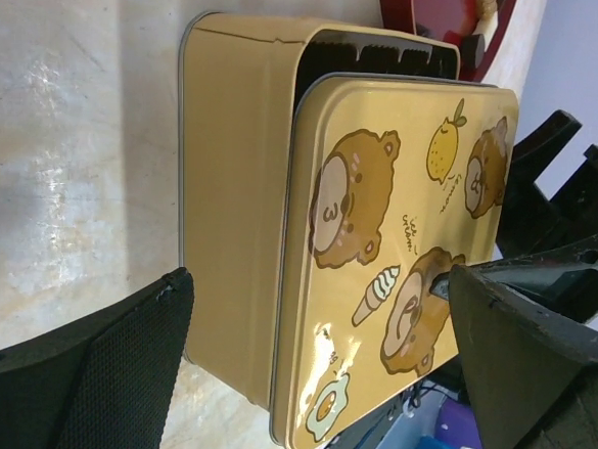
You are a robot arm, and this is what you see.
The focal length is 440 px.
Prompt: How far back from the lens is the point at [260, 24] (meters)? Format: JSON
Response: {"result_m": 0.163}

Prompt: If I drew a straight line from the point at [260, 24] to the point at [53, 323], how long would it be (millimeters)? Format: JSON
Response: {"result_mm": 137}

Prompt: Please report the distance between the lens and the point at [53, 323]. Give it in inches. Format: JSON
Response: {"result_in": 6.8}

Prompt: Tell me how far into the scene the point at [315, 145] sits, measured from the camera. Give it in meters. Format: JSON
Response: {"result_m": 0.156}

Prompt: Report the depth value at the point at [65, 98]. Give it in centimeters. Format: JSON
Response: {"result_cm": 15.1}

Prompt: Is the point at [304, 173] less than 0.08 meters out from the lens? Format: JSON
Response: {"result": false}

